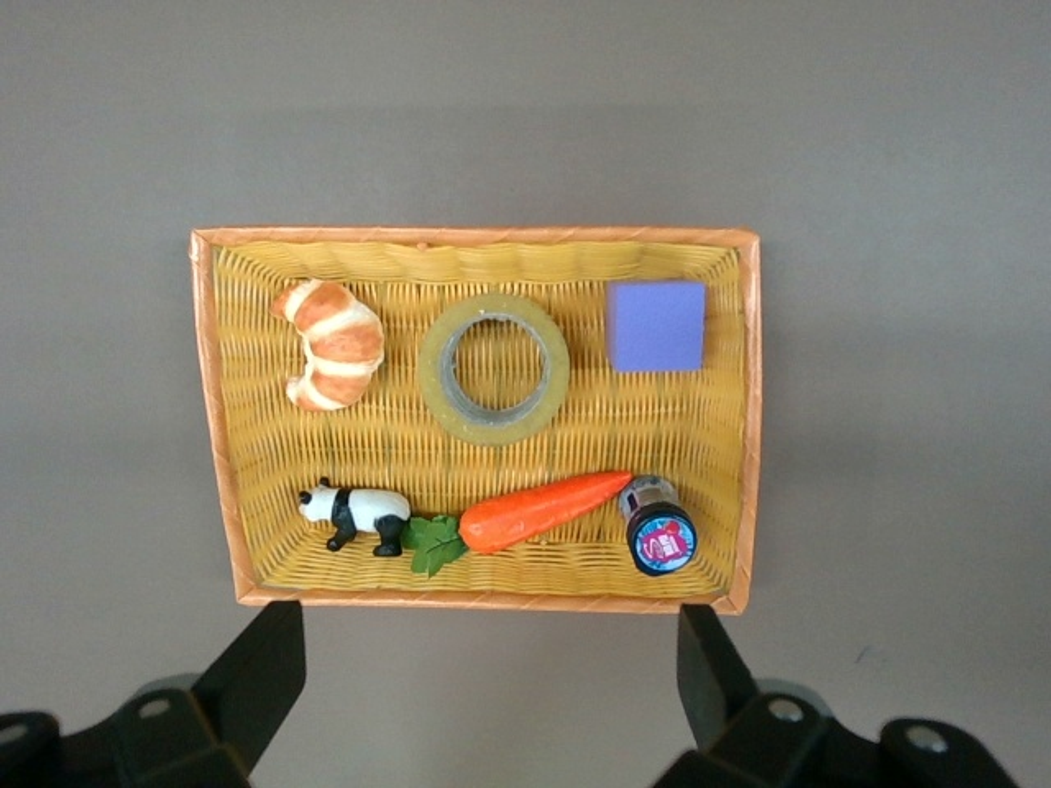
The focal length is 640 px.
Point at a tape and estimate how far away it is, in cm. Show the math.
Pixel: (480, 426)
Endpoints: (422, 393), (565, 345)
Size in the image = sqrt((565 - 422)^2 + (393 - 345)^2) = 151 px
Actual size: about 10.9 cm
Depth = focal length * actual size / size in the image = 640 * 10.9 / 151 = 46.2 cm
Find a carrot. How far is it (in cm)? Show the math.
Pixel: (501, 521)
Endpoints: (461, 537), (628, 472)
Size in the image = sqrt((628 - 461)^2 + (537 - 472)^2) = 179 px
Actual size: about 14.1 cm
Depth = focal length * actual size / size in the image = 640 * 14.1 / 179 = 50.4 cm
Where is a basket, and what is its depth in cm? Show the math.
Pixel: (683, 427)
Endpoints: (208, 418), (758, 420)
Size in the image = sqrt((758 - 208)^2 + (420 - 418)^2) = 550 px
Actual size: about 39.5 cm
Depth = focal length * actual size / size in the image = 640 * 39.5 / 550 = 46.0 cm
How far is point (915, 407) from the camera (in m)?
0.513
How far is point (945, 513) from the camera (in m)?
0.529
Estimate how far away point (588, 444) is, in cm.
52.1
